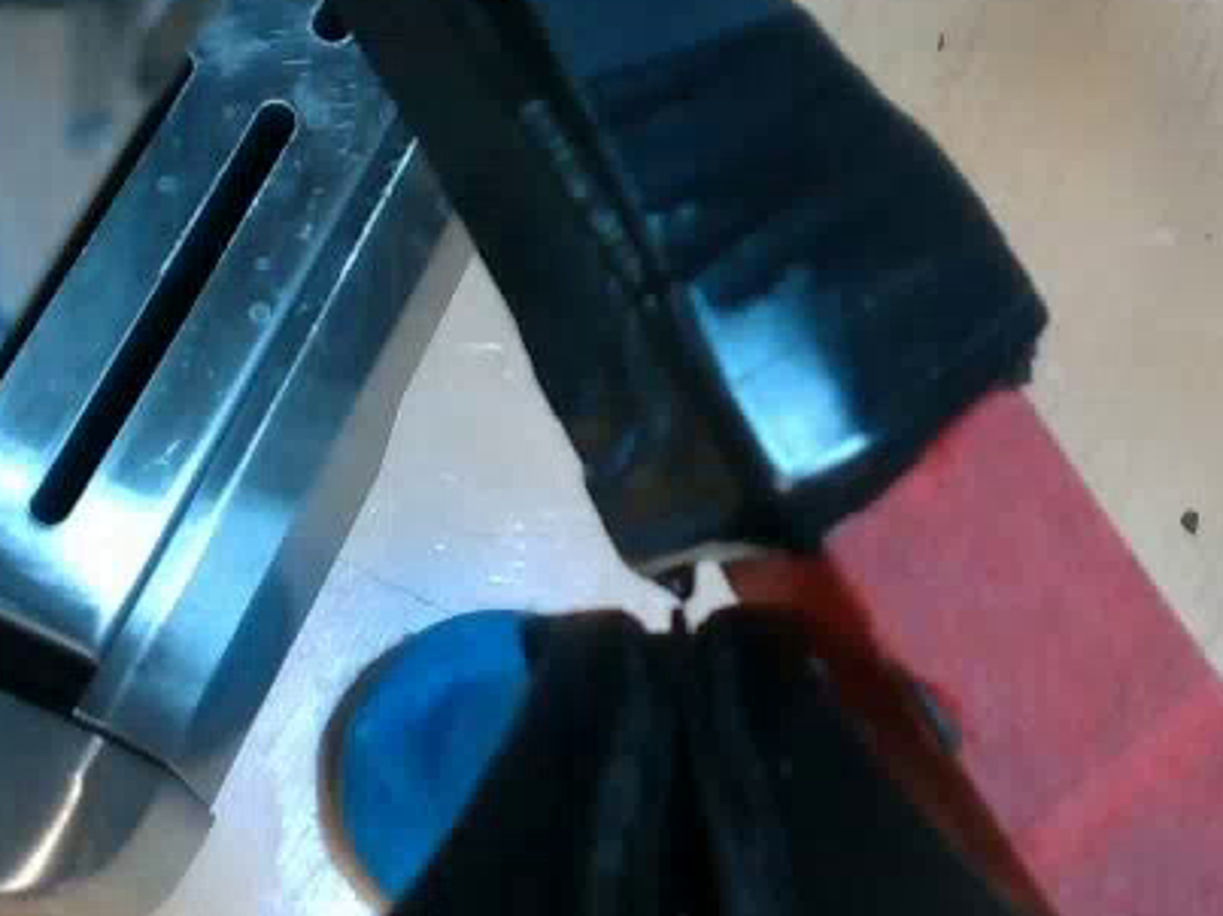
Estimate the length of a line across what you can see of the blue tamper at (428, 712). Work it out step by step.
Actual size ≈ 4.3 cm
Endpoints: (339, 845), (497, 611)
Apparent size = √((497 − 339)² + (845 − 611)²) = 282 px
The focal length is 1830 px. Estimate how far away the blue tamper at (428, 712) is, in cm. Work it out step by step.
Distance from the camera = focal length × actual size / apparent size = 1830 × 4.3 / 282 = 27.9 cm
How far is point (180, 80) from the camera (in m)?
0.250
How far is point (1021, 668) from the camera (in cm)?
11.2
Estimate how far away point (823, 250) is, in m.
0.111
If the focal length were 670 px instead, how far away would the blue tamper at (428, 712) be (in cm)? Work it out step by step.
Distance from the camera = focal length × actual size / apparent size = 670 × 4.3 / 282 = 10.2 cm
